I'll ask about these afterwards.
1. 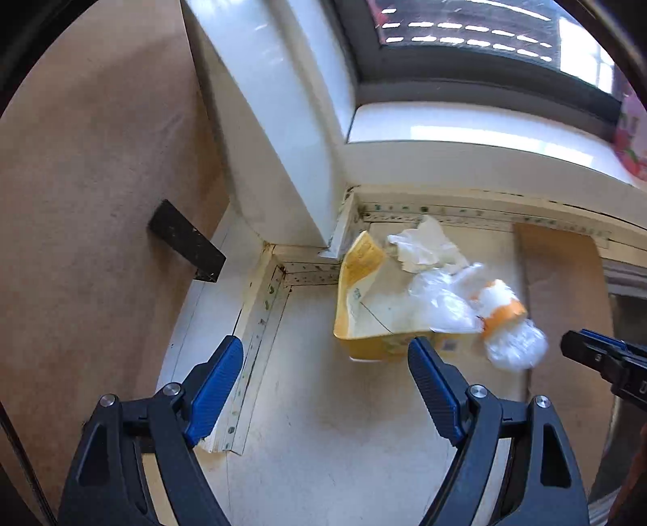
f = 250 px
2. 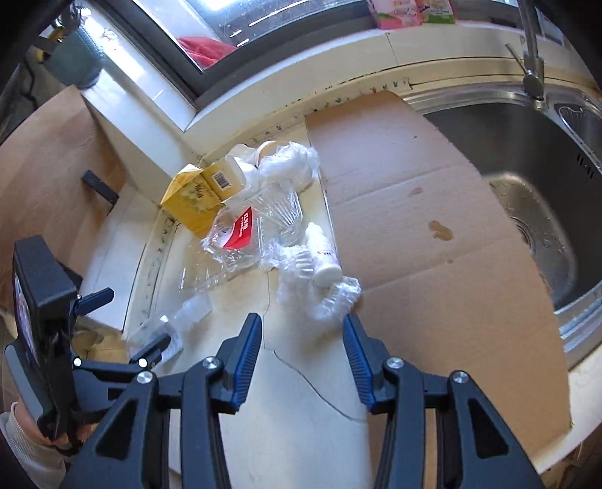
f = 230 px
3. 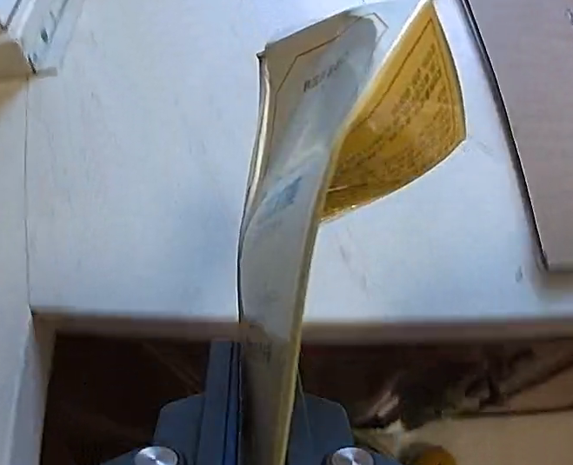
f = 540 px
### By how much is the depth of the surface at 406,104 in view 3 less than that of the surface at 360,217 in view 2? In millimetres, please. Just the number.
115

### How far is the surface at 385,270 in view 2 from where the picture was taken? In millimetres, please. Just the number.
175

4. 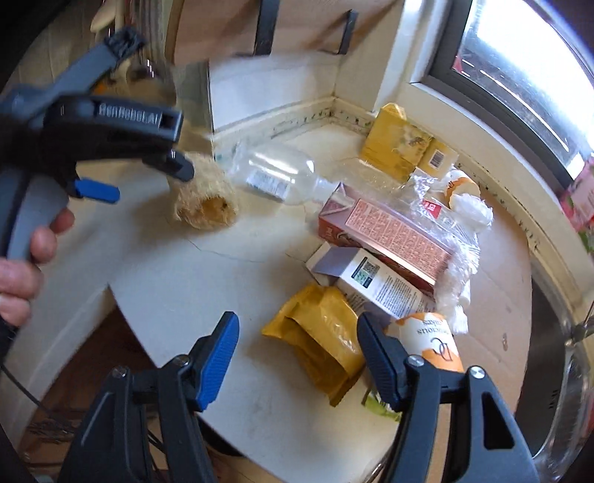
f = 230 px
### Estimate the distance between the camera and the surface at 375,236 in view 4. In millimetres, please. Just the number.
167

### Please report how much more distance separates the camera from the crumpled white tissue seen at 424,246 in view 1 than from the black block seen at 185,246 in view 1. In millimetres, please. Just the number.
113

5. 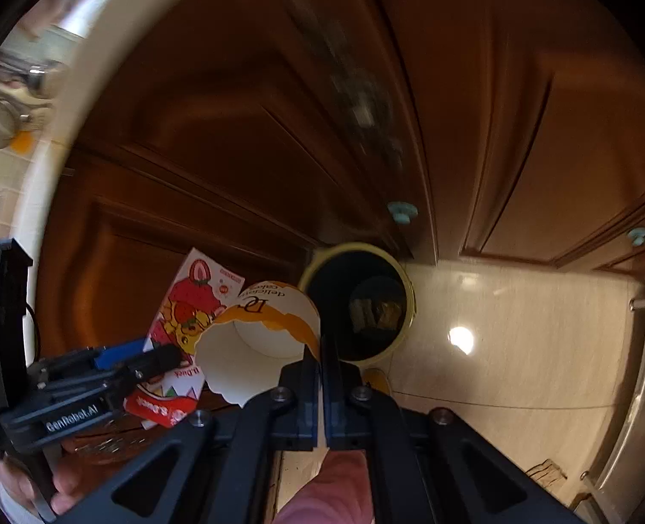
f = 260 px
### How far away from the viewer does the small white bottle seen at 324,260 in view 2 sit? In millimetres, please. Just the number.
186

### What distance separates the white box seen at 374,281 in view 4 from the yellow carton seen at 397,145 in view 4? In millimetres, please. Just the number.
204

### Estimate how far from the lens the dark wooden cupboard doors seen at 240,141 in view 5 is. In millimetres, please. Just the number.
190

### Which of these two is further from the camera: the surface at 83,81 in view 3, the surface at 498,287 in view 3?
surface at 83,81 in view 3

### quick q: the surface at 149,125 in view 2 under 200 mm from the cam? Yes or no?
No

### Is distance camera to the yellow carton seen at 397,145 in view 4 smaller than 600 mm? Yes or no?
Yes

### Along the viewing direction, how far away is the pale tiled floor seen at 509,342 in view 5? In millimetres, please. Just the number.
513

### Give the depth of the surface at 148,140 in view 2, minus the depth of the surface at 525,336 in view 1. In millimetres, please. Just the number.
144

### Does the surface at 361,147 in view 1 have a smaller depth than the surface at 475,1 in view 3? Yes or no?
Yes

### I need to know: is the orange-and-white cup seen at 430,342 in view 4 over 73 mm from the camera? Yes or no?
Yes

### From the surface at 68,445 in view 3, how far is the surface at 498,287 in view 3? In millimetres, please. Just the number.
330

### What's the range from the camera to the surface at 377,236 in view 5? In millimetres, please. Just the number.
407

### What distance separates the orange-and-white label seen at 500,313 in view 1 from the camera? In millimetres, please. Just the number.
183

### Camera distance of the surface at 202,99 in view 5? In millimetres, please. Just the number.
133

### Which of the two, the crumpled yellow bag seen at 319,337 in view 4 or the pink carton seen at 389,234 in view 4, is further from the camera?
pink carton

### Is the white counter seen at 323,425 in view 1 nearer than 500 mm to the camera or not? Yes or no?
Yes

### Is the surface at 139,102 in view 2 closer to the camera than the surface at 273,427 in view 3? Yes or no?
No

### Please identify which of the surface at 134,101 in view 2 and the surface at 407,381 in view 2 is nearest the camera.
surface at 407,381 in view 2

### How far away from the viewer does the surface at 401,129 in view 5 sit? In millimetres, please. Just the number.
139

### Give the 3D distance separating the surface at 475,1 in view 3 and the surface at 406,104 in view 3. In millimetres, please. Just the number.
341

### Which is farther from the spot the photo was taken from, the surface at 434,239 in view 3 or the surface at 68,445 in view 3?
surface at 68,445 in view 3

